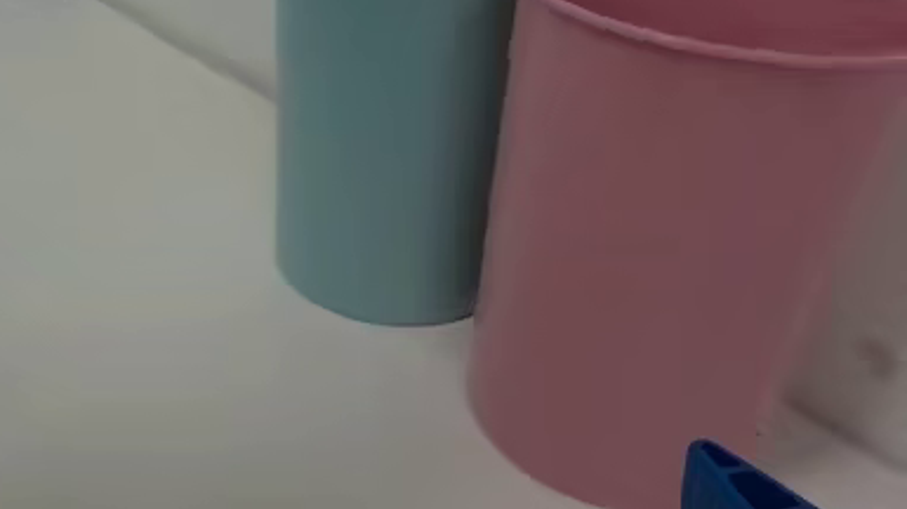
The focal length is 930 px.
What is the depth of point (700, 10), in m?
0.448
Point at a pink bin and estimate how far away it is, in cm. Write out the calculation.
Location: (658, 210)
Edges: (490, 206), (841, 246)
Apparent size = √((841 − 490)² + (246 − 206)²) = 353 px
Actual size ≈ 14.3 cm
Depth = focal length × actual size ÷ apparent size = 930 × 14.3 ÷ 353 = 37.7 cm
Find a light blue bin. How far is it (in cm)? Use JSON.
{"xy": [385, 119], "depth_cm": 46.5}
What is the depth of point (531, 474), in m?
0.434
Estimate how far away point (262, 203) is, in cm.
64.2
